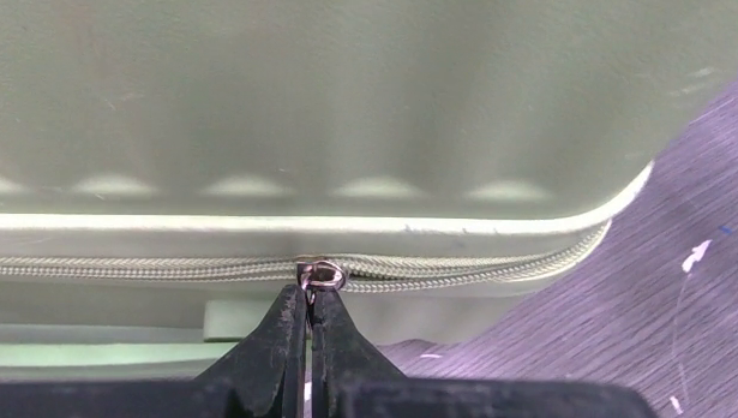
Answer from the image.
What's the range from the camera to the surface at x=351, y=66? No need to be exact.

Looks like 4 inches.

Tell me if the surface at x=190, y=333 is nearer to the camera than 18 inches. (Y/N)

Y

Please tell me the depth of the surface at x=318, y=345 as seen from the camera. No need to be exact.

Maybe 4 inches.

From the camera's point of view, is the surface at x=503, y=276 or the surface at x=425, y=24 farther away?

The surface at x=503, y=276 is farther.

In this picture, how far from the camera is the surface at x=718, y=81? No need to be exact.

Estimated at 4 inches.

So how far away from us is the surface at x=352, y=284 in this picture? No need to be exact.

It's 6 inches away.

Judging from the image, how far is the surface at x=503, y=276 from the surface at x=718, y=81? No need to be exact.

~3 inches

